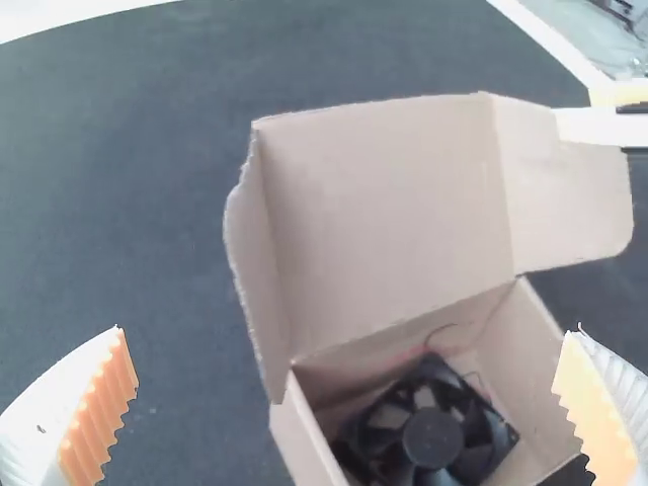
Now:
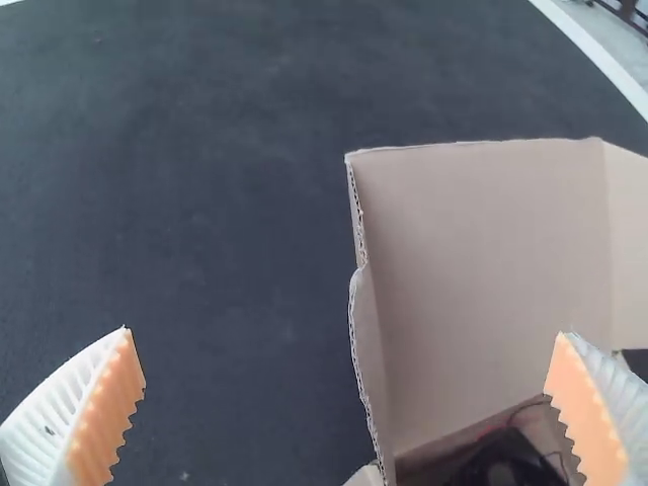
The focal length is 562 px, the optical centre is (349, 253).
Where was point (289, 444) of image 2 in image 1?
[242, 378]
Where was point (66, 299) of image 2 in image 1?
[59, 279]
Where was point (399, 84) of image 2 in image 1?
[337, 83]
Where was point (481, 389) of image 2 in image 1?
[378, 302]
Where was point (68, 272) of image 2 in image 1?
[60, 259]
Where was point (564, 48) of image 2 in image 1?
[502, 34]
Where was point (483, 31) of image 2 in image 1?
[420, 28]
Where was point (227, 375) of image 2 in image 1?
[190, 326]
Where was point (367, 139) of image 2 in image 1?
hidden
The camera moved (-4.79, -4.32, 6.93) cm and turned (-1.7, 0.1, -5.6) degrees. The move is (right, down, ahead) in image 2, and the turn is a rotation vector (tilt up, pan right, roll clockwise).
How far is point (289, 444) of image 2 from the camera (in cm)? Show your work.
Match in image 1: (242, 378)
Lens distortion: too large to triangulate
Depth ~ 30.9 cm
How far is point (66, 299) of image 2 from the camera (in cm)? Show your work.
Match in image 1: (59, 279)
Lens distortion: too large to triangulate
Depth ~ 32.5 cm
